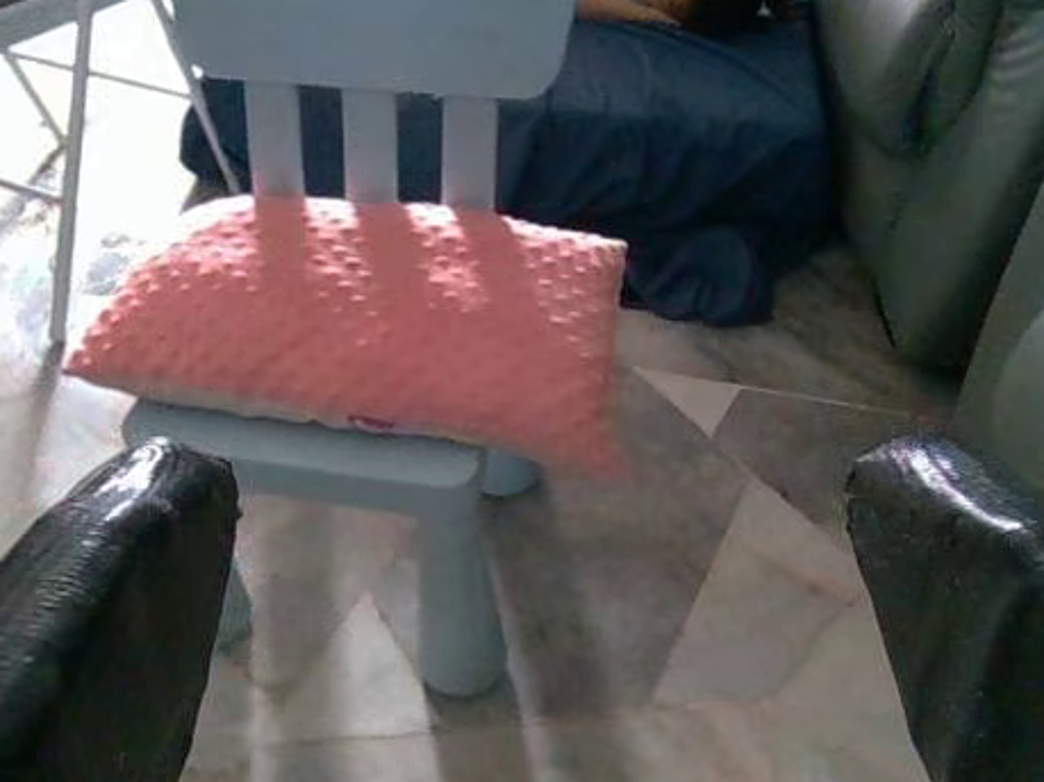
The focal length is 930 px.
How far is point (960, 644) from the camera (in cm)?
7.9
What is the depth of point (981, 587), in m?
0.075
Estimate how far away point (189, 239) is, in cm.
74.8
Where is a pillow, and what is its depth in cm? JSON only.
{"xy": [435, 321], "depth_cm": 68.3}
